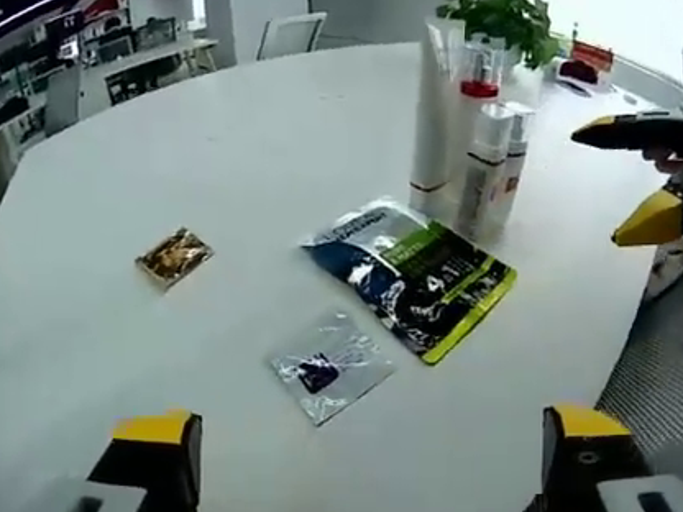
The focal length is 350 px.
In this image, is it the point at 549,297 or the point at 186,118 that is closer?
the point at 549,297

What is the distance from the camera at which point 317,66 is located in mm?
879

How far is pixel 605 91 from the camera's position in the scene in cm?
98.5

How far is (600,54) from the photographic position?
106.7cm

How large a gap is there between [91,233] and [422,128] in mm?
387

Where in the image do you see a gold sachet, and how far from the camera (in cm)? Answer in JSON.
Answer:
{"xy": [174, 258], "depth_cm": 30.2}

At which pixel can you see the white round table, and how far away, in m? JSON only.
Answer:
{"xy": [235, 160], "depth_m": 0.446}

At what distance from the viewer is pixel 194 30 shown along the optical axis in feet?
12.84

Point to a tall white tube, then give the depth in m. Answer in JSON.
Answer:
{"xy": [435, 110], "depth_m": 0.261}

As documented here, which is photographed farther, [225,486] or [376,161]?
[376,161]

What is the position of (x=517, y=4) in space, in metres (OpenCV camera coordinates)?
(0.503, -0.739, 0.714)

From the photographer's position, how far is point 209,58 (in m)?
2.20

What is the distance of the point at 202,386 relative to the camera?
20.9 cm

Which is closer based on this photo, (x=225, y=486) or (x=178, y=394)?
(x=225, y=486)

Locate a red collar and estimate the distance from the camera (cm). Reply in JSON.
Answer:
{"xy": [480, 86], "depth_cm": 27.2}

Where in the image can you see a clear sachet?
(332, 363)

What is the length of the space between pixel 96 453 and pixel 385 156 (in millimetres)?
439

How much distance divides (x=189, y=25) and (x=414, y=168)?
5.71 metres

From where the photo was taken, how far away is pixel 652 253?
0.28 metres

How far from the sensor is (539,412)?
18.3 centimetres

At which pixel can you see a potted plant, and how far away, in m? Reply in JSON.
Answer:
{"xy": [508, 15], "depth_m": 0.723}

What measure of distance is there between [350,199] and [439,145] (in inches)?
4.49

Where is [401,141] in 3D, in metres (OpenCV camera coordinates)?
(0.084, -0.161, 0.467)
